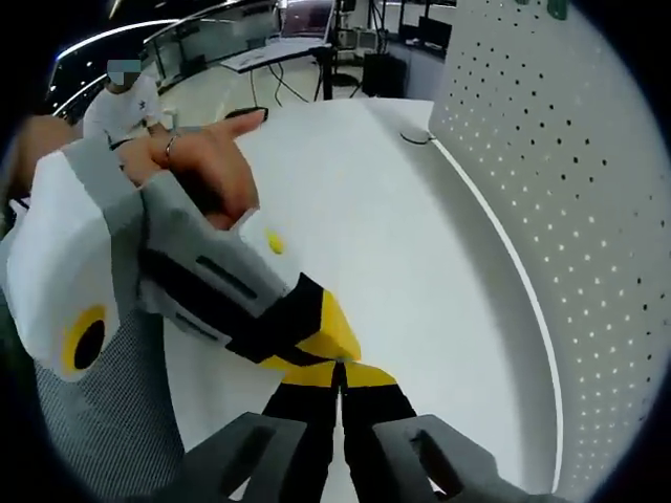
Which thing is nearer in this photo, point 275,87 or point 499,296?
point 499,296

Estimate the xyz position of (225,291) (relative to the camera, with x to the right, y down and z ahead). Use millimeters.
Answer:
(-44, 13, 78)

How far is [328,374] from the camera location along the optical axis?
9.2 cm

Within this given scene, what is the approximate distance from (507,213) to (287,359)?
11.21 inches

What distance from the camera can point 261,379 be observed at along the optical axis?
162mm

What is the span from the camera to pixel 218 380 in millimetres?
158

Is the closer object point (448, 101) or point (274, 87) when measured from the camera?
point (448, 101)

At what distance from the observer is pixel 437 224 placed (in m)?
0.24

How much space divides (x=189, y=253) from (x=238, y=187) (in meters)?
0.03

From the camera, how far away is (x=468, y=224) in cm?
24.2

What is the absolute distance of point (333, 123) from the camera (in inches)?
13.56

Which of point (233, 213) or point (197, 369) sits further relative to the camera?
point (197, 369)

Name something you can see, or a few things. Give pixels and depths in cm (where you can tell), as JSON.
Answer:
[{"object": "white desk", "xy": [399, 220], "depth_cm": 24.1}, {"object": "perforated mounting plate", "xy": [566, 178]}]

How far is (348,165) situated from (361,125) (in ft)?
0.41

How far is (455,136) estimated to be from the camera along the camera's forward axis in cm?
26.7

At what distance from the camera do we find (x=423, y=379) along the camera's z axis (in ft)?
0.54

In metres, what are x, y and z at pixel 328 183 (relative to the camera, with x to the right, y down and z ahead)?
(-0.013, -0.094, 0.266)

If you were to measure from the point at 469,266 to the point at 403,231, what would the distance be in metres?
0.09
